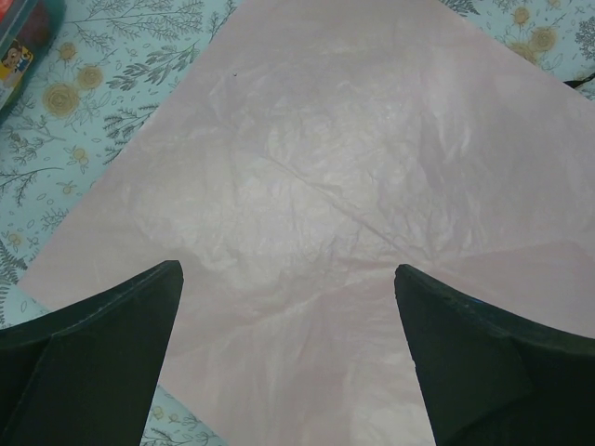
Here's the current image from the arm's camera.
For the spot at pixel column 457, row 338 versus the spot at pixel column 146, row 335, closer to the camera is the spot at pixel column 457, row 338.
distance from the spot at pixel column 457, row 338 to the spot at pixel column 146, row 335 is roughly 91 mm
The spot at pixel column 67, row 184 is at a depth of 400 mm.
